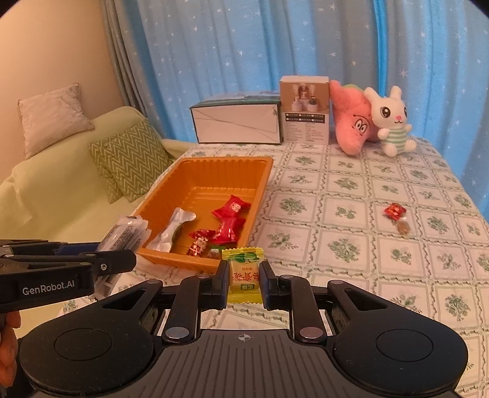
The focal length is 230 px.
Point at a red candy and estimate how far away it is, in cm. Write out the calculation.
Location: (226, 234)
Edges: (222, 243), (233, 216)
Apparent size = sqrt((233 - 222)^2 + (243 - 216)^2) = 29 px
Actual size ≈ 4.9 cm
Distance = focal length * actual size / apparent size = 230 * 4.9 / 29 = 38.9 cm
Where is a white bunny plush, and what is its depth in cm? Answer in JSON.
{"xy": [389, 114], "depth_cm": 45.9}
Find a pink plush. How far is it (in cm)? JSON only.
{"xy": [352, 108], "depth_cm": 52.7}
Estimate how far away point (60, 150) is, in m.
0.94
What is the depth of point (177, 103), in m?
1.24
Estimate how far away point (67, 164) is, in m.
0.97
